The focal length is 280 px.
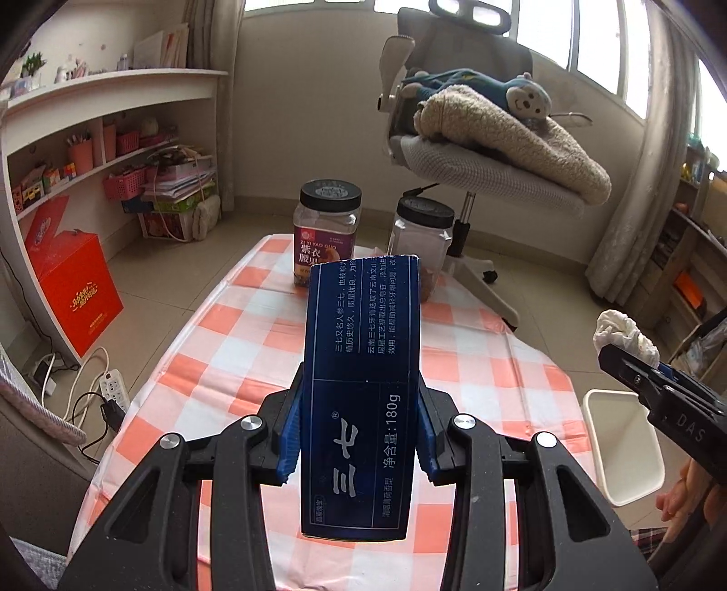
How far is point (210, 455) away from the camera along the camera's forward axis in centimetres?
6.5

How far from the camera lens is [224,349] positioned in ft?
1.142

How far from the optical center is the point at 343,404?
93mm

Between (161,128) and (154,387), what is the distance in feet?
4.123

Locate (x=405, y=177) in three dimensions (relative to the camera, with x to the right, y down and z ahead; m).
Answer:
(0.215, -0.558, 1.170)

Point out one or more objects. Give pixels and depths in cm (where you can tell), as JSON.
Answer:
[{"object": "dark blue toothpaste box", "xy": [363, 386], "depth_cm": 9.4}, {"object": "red box", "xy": [74, 290]}, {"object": "checked table", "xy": [236, 327], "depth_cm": 38.3}]

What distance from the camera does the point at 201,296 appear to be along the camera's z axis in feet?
2.704

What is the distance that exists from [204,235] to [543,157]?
1250 millimetres

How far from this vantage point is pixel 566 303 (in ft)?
3.399

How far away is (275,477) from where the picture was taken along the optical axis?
6.2cm

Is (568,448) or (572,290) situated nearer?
(568,448)

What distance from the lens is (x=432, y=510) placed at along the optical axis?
8.55 inches

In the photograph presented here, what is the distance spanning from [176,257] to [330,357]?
116.4 cm

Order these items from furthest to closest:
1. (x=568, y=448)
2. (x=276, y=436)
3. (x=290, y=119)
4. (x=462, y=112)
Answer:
(x=290, y=119), (x=462, y=112), (x=568, y=448), (x=276, y=436)

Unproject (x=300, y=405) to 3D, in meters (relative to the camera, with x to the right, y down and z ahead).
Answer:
(-0.021, 0.037, 0.094)

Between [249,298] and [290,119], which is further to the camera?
[290,119]

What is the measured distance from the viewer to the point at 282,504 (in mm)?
210

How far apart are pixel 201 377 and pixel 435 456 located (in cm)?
32.9
